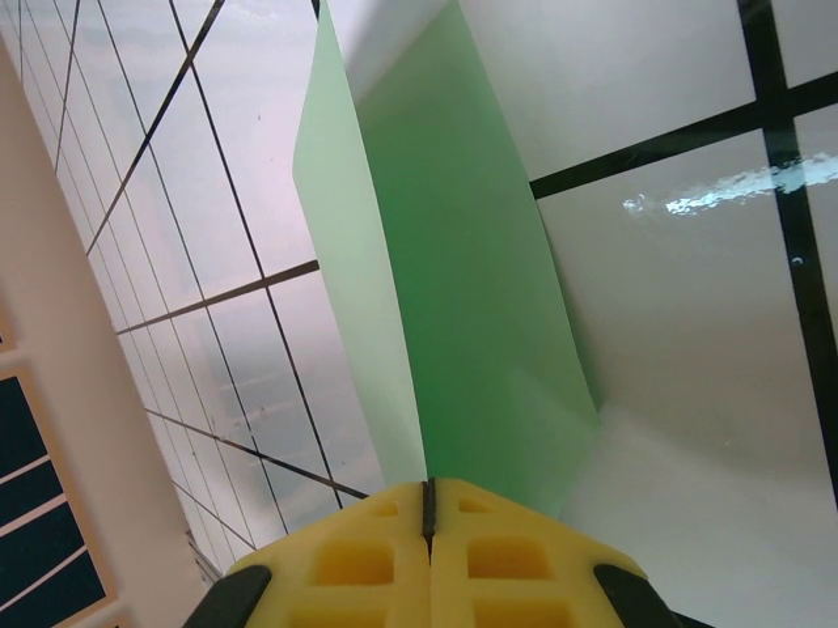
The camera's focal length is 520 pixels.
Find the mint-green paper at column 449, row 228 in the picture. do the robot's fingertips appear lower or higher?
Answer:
lower
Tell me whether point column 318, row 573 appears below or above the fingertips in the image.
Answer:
below
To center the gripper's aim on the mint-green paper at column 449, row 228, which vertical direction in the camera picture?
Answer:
up
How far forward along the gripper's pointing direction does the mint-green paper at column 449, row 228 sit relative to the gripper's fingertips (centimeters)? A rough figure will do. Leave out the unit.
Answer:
5
